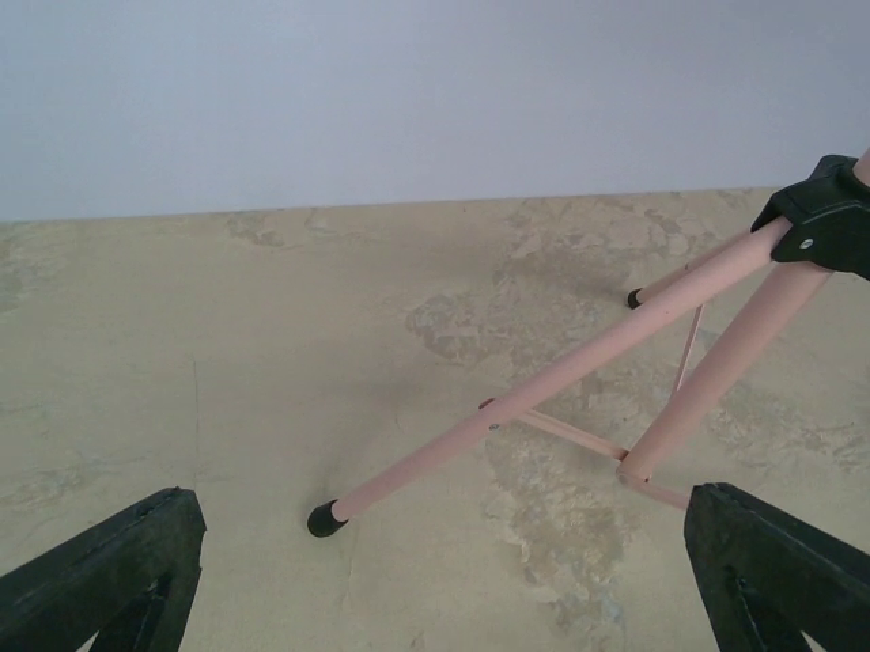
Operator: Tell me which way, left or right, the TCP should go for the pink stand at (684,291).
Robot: right
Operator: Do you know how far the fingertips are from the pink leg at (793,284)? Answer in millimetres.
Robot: 195
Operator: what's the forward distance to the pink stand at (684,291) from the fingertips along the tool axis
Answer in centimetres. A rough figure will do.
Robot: 13
